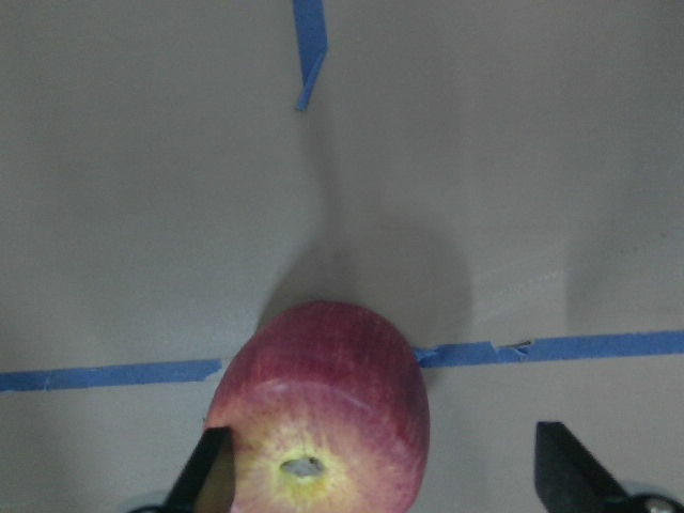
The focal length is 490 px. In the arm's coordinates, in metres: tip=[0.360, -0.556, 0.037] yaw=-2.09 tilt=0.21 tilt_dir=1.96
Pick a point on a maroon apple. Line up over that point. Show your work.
Maroon apple: at (322, 398)
Where the gripper would land: (381, 438)
Error right in the picture ≈ -0.015 m
Error up in the picture ≈ 0.025 m
Picture right, in the arm's axes = (cos(yaw), sin(yaw)) = (cos(-2.09), sin(-2.09)) = (-0.496, -0.868)
Picture up, in the arm's axes = (-sin(yaw), cos(yaw)) = (0.868, -0.496)
Move = error right · picture right + error up · picture up = -0.015 · (-0.496, -0.868) + 0.025 · (0.868, -0.496) = (0.029, 0.001) m
Goal = tip + move = (0.360, -0.556) + (0.029, 0.001) = (0.389, -0.555) m
Length of the move = √(0.029² + 0.001²) = 0.029 m
Lined up before the move (within 0.02 m)? 0.029 ≥ 0.02, so no
